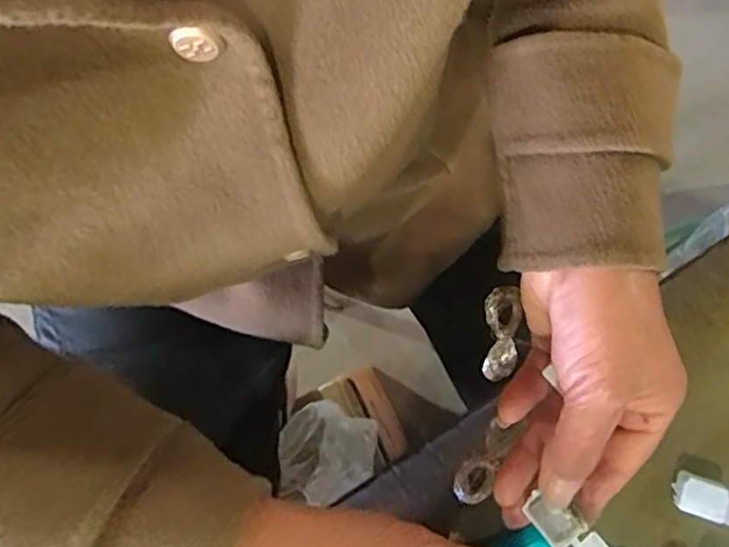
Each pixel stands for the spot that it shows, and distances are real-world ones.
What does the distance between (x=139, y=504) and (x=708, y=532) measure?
268mm

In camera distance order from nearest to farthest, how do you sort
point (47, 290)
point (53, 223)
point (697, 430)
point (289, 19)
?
point (289, 19) < point (53, 223) < point (47, 290) < point (697, 430)

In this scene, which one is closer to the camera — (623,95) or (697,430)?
(623,95)

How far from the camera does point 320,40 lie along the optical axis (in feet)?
0.694

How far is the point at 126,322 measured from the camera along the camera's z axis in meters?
0.470

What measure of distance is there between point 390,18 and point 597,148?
0.100m

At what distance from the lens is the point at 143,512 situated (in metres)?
0.250

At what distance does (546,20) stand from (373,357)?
2.758 feet

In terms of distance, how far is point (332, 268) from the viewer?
41.8 centimetres

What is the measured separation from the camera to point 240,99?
0.229m

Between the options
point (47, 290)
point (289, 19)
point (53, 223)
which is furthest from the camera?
point (47, 290)

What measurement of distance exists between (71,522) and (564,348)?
18.5 cm

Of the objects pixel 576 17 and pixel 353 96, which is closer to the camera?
pixel 353 96

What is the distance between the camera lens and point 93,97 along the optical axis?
207 millimetres

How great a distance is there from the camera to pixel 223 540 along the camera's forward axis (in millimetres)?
248

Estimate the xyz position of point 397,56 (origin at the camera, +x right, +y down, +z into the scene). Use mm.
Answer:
(12, -74, 203)

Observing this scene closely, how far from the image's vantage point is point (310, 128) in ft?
0.757

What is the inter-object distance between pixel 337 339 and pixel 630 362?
827 mm

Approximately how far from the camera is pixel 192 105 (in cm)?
22.8

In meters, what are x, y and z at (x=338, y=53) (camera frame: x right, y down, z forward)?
(-0.008, -0.077, 0.210)

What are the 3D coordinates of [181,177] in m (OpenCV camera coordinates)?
(-0.066, -0.038, 0.249)

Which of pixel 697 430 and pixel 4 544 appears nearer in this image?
pixel 4 544

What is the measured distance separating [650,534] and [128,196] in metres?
0.296
